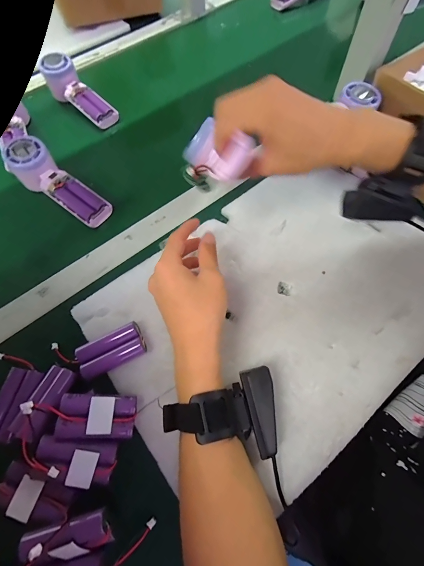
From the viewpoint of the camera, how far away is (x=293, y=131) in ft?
0.742

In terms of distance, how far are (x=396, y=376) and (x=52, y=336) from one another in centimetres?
36.9

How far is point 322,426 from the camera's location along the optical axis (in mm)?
262

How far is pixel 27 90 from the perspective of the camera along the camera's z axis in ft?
1.773

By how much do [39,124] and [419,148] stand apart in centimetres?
59.9

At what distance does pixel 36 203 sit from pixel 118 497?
0.429 m

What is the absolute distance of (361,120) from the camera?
0.772ft

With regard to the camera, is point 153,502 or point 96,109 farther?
point 96,109

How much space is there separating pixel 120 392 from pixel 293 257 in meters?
0.246

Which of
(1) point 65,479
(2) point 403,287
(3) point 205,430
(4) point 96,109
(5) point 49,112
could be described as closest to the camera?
(3) point 205,430

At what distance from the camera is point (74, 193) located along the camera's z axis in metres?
0.386

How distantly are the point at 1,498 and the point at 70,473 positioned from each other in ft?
0.217

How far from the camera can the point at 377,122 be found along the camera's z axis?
0.772 ft

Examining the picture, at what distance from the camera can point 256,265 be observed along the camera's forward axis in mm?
336

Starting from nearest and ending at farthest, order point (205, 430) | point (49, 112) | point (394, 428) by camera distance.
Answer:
point (205, 430), point (394, 428), point (49, 112)

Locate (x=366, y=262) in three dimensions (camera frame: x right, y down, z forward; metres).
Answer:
(0.183, -0.024, 0.330)

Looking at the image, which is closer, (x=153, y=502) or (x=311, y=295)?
(x=153, y=502)

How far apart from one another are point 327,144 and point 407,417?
0.287 m

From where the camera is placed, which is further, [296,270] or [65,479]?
[296,270]

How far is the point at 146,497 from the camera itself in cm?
24.8

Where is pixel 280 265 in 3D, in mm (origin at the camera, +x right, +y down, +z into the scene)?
(83, -21, 336)

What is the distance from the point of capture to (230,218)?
1.216 ft

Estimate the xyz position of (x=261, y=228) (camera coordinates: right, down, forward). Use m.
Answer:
(0.065, -0.071, 0.360)
